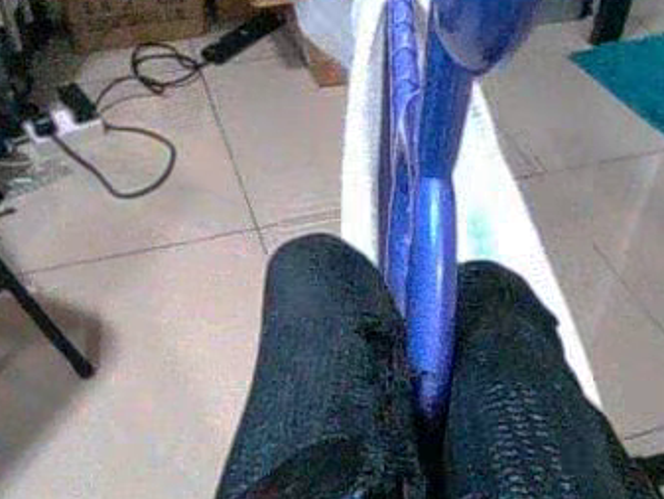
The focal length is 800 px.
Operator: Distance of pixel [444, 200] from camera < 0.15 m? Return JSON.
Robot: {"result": true}
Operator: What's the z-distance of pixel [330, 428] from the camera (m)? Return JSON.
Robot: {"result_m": 0.06}
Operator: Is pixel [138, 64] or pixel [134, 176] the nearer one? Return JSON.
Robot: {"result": "pixel [134, 176]"}
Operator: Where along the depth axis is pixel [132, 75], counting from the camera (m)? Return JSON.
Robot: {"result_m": 1.72}
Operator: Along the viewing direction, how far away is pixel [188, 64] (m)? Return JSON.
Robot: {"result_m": 1.76}
